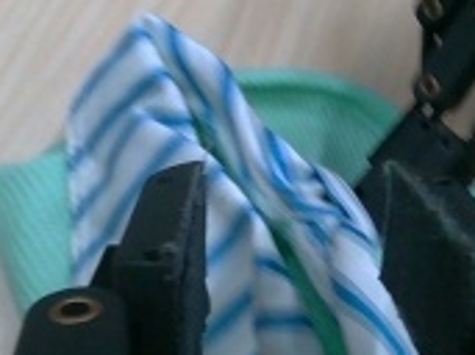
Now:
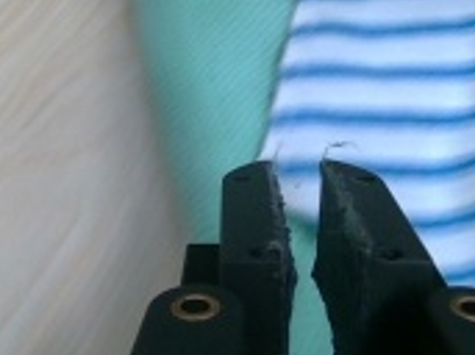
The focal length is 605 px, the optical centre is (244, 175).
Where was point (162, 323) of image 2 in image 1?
on the gripper
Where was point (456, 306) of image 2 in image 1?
on the gripper
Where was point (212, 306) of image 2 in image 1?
on the gripper
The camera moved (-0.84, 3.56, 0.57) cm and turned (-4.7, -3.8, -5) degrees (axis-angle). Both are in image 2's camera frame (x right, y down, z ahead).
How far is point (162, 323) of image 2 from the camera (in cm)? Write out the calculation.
Match in image 1: it moves with the camera, so can't triangulate
Depth by eye ≈ 6.7 cm
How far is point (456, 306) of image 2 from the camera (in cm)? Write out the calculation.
Match in image 1: it moves with the camera, so can't triangulate
Depth by eye ≈ 6.6 cm
